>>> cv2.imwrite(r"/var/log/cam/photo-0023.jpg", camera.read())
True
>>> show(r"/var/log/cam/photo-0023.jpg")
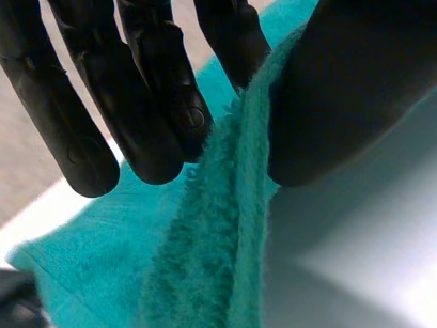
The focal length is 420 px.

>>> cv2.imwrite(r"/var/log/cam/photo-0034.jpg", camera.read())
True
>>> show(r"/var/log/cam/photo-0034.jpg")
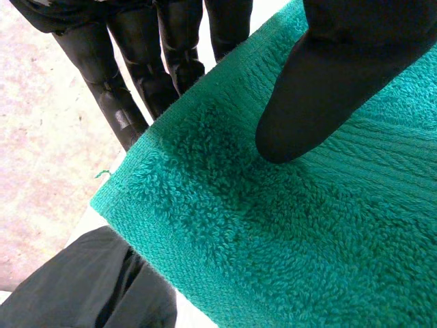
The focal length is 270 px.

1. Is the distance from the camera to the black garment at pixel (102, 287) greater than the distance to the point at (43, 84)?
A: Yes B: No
B
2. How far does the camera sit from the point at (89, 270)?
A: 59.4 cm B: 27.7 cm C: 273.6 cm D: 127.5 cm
B
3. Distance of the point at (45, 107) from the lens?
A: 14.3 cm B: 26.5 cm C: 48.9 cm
C
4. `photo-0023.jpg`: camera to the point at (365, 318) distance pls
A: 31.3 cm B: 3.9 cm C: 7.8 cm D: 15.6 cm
D
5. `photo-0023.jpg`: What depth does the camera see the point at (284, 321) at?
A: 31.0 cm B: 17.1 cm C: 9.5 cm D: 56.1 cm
B
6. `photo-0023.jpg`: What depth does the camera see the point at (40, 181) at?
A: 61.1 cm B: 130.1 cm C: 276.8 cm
A
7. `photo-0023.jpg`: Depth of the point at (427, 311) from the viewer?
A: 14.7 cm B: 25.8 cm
A
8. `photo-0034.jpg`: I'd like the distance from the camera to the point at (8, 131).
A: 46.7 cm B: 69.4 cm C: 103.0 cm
A
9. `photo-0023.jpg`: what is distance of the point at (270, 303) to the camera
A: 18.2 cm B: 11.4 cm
A
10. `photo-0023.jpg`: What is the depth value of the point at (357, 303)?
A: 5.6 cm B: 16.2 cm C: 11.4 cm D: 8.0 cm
B
